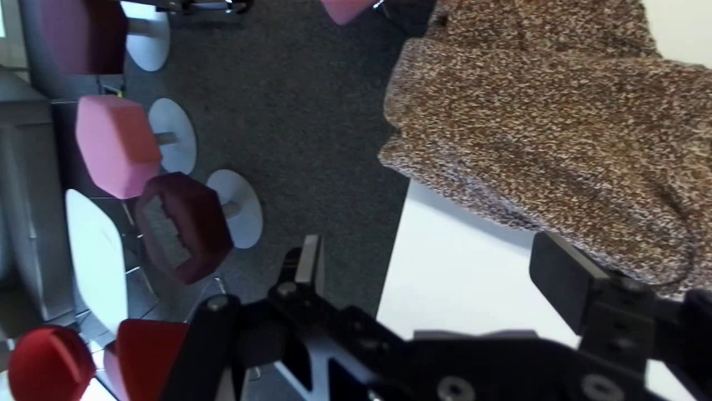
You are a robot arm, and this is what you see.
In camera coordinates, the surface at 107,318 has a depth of 3.6m.
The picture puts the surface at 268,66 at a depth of 2.1m.
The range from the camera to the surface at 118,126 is 2.3m.
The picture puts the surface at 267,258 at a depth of 2.8m.
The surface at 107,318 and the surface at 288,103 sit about 2.8m from each other.
